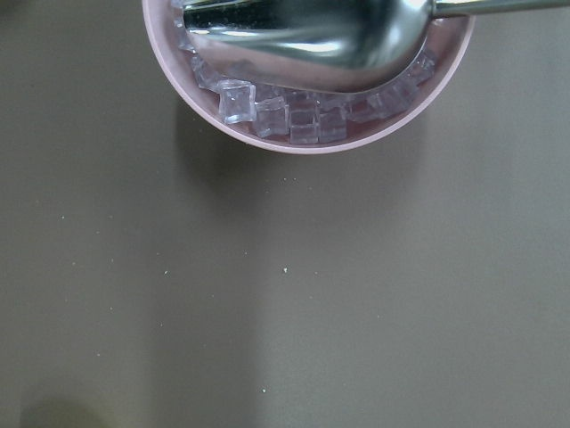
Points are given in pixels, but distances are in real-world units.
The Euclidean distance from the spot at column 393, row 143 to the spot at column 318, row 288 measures 13.3 centimeters.
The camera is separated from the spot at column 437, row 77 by 25.1 centimeters.
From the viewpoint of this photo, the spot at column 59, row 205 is 34.1 centimeters away.
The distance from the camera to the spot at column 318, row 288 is 33.4 centimeters.
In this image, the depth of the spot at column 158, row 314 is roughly 33.7 centimeters.
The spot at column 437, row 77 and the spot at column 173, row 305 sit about 25.8 centimeters from each other.
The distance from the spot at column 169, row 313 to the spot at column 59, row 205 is 12.8 centimeters.
